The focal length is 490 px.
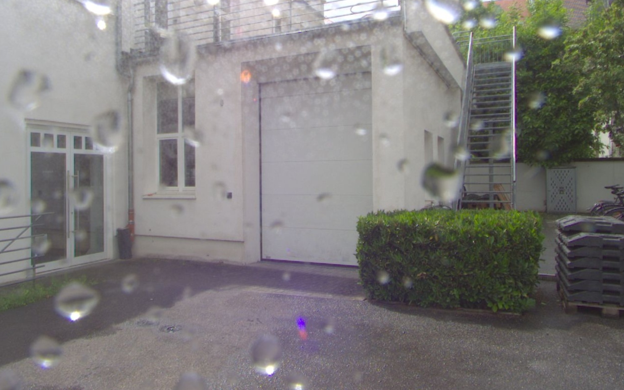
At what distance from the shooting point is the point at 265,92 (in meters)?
9.48

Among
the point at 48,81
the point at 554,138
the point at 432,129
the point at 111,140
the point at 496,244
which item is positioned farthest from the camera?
the point at 554,138

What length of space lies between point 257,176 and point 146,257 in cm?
279

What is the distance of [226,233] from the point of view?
29.8 feet

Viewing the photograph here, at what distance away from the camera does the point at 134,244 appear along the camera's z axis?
9.97m

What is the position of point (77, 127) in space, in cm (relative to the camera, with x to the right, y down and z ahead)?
(-443, -123, 875)

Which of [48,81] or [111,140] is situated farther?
[111,140]

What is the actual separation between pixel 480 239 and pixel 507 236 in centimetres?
29

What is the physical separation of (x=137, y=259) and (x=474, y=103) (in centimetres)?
1184

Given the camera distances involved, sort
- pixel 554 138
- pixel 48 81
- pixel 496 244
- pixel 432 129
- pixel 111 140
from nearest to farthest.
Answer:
pixel 496 244 → pixel 48 81 → pixel 111 140 → pixel 432 129 → pixel 554 138

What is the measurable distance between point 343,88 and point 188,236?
4.03 m

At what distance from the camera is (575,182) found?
650 inches

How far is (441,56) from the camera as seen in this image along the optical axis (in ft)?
31.9

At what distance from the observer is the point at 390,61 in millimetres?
7803

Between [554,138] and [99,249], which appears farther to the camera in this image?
[554,138]

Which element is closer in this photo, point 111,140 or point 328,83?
point 328,83

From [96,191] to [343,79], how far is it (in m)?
5.58

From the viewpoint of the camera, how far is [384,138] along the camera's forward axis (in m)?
7.91

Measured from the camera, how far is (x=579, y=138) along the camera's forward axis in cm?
1669

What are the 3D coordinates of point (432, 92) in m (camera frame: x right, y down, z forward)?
(2.48, -2.06, 10.25)

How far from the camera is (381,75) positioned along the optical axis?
25.8 feet

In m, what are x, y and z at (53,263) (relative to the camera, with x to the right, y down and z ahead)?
(-4.66, 1.19, 8.42)

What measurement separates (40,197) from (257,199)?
222 inches
